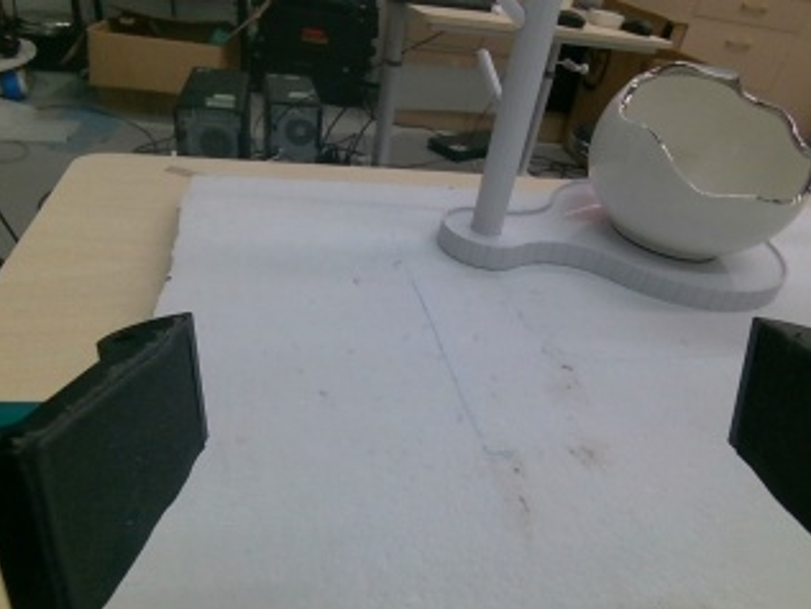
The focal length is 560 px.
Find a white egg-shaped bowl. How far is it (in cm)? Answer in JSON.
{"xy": [704, 162], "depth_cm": 40.3}
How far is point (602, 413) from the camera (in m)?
0.253
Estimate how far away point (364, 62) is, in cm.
260.5
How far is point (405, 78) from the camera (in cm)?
183.0
